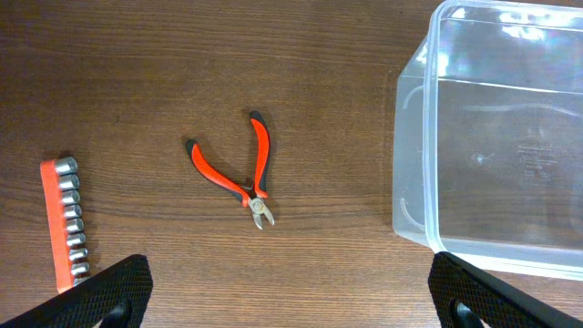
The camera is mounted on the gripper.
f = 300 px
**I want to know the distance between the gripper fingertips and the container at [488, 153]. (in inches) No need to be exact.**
11 in.

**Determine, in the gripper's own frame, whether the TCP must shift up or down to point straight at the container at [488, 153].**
Down.

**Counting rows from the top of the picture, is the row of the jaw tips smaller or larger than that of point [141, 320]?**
Smaller.

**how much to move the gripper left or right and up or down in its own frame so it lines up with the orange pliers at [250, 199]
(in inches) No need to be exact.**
2 in to the left and 3 in down.

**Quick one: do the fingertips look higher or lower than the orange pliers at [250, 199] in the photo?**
Lower.

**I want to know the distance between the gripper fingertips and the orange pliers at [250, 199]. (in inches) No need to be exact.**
7 in.

